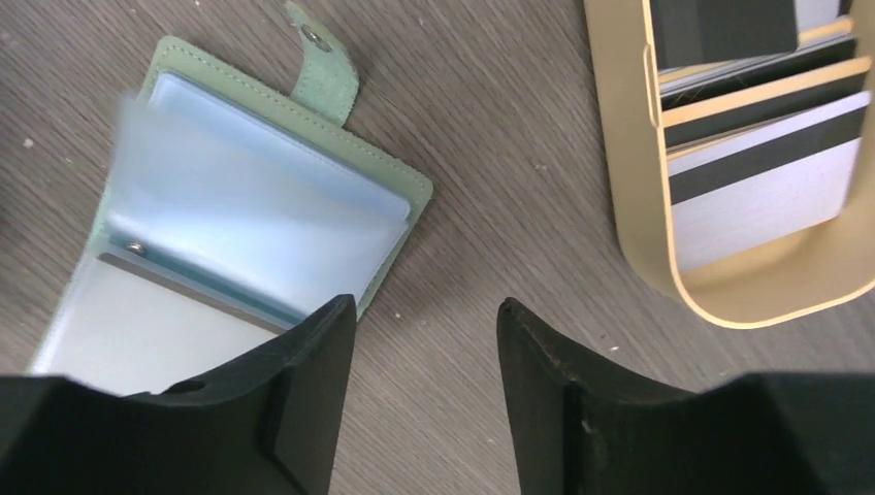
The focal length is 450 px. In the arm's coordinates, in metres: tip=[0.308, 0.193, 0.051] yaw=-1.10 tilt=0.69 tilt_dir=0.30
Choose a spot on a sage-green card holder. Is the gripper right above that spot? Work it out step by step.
Sage-green card holder: pixel (259, 211)
Where the gripper would land: (412, 278)
Error right in the picture ≈ -0.057 m
Error up in the picture ≈ 0.030 m
Picture right, in the arm's axes = (cos(yaw), sin(yaw)) = (cos(-1.10), sin(-1.10)) = (0.454, -0.891)
Picture up, in the arm's axes = (-sin(yaw), cos(yaw)) = (0.891, 0.454)
Move = error right × picture right + error up × picture up = -0.057 × (0.454, -0.891) + 0.030 × (0.891, 0.454) = (0.001, 0.064) m
New position = tip + move = (0.308, 0.193) + (0.001, 0.064) = (0.309, 0.257) m
Distance to move = √(0.001² + 0.064²) = 0.064 m
Lined up (within 0.02 m)? 0.064 ≥ 0.02, so no
